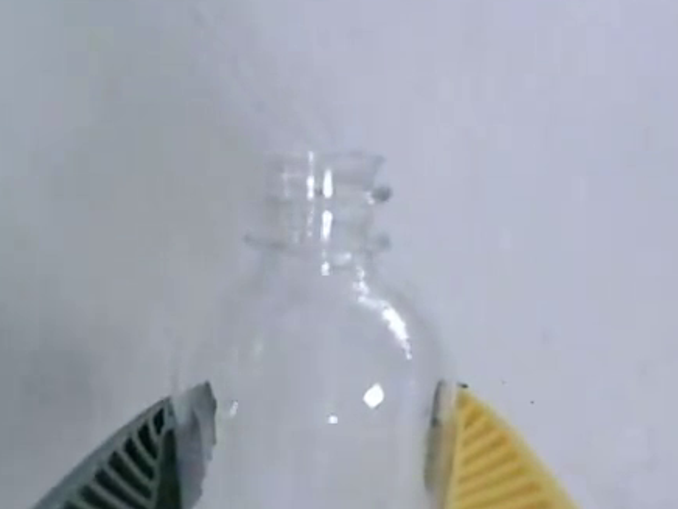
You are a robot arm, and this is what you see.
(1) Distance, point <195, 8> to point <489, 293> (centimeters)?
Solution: Estimated: 14.8cm.
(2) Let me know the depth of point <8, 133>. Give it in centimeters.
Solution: 23.8cm or so.
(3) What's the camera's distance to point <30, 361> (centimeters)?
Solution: Looks like 21.2cm.
